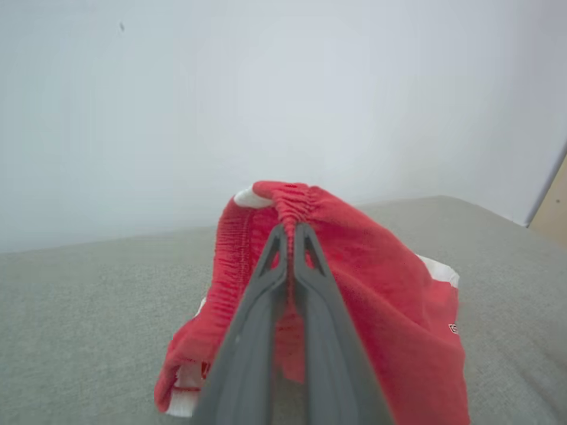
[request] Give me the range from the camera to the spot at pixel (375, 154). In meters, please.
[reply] Around 0.699 meters
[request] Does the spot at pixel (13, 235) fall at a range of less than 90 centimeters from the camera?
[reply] Yes
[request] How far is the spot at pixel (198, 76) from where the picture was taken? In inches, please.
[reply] Around 19.0 inches
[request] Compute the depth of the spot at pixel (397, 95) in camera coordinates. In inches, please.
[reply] Around 26.0 inches
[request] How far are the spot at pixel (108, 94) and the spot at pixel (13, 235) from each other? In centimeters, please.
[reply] Around 27.6 centimeters
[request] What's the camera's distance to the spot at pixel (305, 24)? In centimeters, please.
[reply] Around 52.0 centimeters
